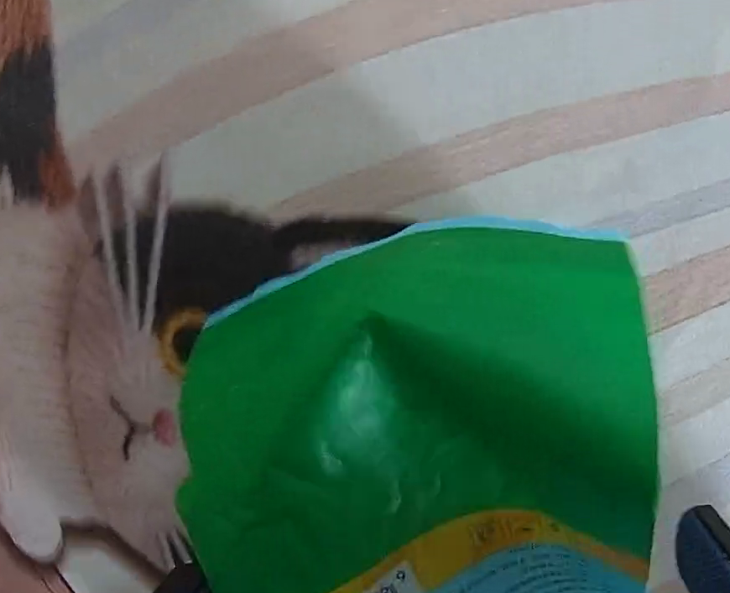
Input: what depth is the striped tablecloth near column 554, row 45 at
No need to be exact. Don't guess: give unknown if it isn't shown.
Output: 161 millimeters
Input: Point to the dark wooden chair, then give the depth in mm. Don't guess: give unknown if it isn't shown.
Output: unknown
